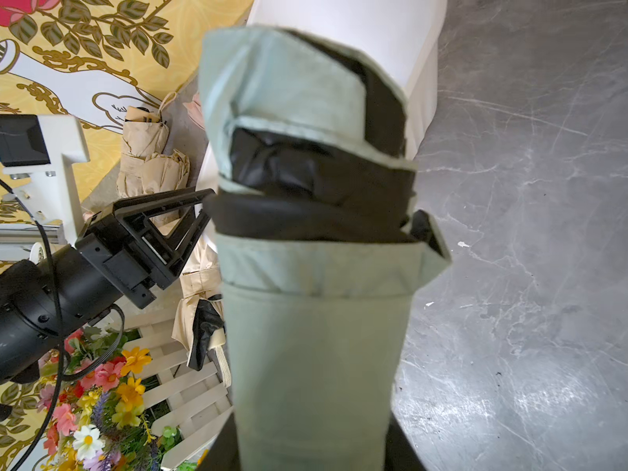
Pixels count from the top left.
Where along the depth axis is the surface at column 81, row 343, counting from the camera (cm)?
32.1 centimeters.
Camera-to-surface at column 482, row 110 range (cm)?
The surface at column 482, row 110 sits about 26.9 centimeters away.
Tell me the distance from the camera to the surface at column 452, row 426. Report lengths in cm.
That's 27.4 centimeters.
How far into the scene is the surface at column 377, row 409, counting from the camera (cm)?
6.5 centimeters from the camera.
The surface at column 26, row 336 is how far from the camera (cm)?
Estimated at 18.7 centimeters.
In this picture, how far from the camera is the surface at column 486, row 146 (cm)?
About 26.7 centimeters.
